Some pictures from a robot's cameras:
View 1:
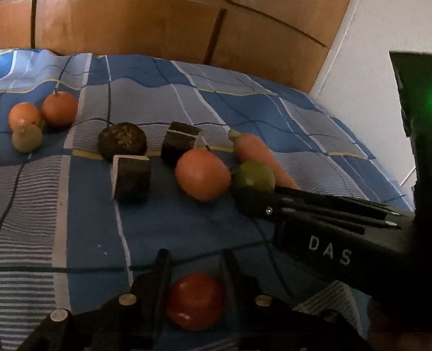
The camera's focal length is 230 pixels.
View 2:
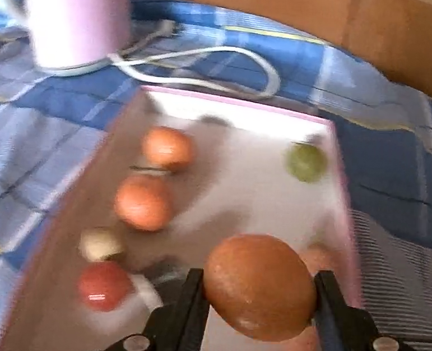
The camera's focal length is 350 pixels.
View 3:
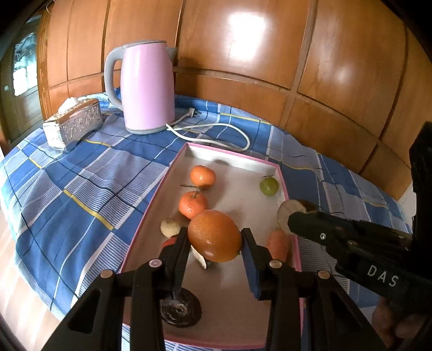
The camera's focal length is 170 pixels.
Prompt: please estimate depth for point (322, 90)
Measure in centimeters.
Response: Roughly 35.7 centimetres from the viewpoint.

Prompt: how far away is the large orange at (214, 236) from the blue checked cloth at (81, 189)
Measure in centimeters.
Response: Best guess: 26.9 centimetres.

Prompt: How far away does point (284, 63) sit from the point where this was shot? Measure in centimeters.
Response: It's 34.8 centimetres away.

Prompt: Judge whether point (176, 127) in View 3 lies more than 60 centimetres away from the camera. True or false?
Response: False.

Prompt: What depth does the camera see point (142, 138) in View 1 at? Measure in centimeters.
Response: It's 18.0 centimetres away.

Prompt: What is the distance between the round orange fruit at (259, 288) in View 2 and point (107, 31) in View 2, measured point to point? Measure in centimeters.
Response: roughly 41.0 centimetres

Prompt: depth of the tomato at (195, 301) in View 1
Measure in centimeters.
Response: Around 9.4 centimetres.

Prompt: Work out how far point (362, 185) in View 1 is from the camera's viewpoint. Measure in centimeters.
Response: About 29.4 centimetres from the camera.

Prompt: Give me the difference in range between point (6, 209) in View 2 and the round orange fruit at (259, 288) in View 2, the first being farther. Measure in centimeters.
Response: The gap is 14.3 centimetres.

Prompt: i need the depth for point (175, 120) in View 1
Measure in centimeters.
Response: About 24.9 centimetres from the camera.

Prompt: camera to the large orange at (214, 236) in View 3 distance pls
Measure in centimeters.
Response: I'd estimate 9.8 centimetres.

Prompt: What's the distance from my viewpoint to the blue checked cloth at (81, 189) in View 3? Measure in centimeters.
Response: I'd say 22.5 centimetres.

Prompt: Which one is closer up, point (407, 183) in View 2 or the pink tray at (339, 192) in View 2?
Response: The pink tray at (339, 192) in View 2 is in front.

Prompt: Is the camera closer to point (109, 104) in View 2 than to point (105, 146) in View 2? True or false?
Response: False.

